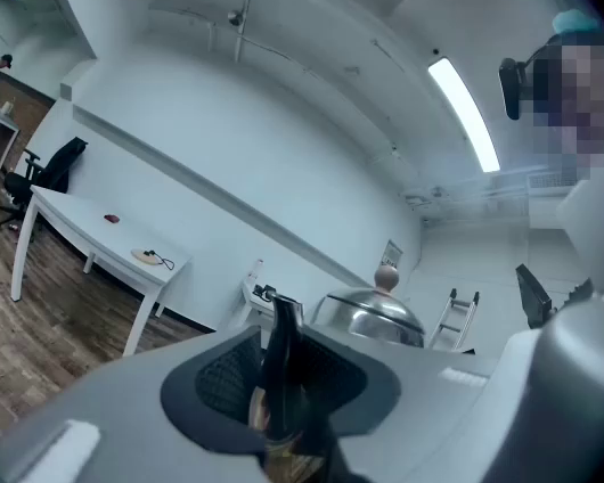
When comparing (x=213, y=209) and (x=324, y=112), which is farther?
(x=324, y=112)

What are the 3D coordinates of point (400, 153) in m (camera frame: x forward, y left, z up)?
(1.967, -1.288, 1.134)

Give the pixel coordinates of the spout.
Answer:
[284, 336]

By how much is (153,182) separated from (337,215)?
2.077m

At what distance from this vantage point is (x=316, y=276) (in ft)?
6.940

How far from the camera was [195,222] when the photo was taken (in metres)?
1.519

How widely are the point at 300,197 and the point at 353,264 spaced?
3.615 ft

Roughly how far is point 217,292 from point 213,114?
189.3cm

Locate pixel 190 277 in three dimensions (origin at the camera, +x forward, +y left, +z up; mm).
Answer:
(1516, 1127, -367)

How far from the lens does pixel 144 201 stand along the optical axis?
1282 millimetres

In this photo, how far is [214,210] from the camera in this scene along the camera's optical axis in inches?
62.82

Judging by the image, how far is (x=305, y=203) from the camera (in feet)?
6.186

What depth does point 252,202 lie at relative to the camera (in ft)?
5.345

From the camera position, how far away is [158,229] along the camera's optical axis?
1.365 m

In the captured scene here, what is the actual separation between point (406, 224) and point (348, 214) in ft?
4.268

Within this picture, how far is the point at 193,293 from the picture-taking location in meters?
1.529

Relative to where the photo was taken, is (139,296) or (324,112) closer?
(139,296)

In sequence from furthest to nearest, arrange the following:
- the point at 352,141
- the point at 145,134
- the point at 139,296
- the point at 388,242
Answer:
the point at 388,242 → the point at 352,141 → the point at 139,296 → the point at 145,134
